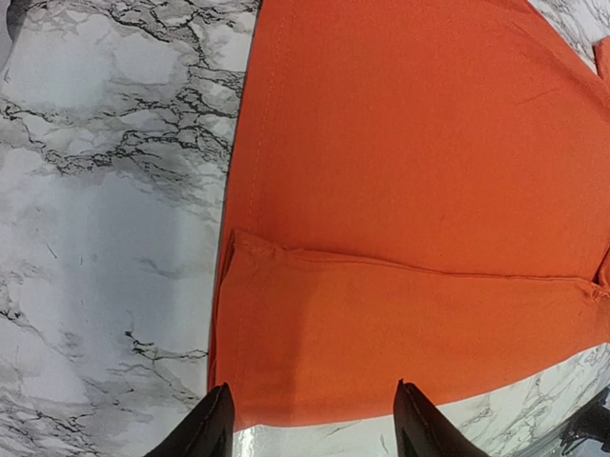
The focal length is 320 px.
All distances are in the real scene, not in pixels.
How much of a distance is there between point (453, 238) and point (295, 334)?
110 millimetres

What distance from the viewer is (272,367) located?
0.518ft

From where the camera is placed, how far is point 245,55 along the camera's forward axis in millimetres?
133

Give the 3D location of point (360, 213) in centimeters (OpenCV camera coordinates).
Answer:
(2.5, -1.1, 16.2)

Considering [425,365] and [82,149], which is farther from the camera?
[425,365]

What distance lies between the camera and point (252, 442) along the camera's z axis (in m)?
0.168

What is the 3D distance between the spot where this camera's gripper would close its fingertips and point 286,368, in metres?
0.071

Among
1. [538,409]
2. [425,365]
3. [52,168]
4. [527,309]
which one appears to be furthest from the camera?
[538,409]

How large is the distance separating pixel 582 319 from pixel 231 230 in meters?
0.398

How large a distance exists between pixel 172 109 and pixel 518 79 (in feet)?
0.768

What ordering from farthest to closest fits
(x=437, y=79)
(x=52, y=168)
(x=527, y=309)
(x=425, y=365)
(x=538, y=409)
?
(x=538, y=409), (x=527, y=309), (x=425, y=365), (x=437, y=79), (x=52, y=168)

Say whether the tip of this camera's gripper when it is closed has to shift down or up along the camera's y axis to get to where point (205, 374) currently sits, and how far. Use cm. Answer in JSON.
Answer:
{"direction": "down", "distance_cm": 2.0}

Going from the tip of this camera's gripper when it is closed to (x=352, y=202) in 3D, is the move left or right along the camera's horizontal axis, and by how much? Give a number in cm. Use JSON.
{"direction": "right", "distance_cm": 2.0}

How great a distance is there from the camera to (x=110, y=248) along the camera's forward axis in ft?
0.420

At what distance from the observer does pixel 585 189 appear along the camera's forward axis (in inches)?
9.49

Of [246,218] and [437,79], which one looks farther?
[437,79]

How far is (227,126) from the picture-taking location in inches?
5.39

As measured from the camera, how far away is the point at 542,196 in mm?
213

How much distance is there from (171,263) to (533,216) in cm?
25.2

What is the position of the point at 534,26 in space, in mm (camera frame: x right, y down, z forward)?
(192, -180, 190)

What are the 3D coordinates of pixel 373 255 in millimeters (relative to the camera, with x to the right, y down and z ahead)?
(33, 11, 168)

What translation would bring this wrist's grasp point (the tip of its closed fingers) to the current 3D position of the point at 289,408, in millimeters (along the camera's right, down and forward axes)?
(-13, 46, 73)

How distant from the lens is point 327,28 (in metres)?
0.141

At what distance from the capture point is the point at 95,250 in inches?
4.96

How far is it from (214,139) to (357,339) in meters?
0.128

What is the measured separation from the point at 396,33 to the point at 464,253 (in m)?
0.140

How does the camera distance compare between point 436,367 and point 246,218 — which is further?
point 436,367
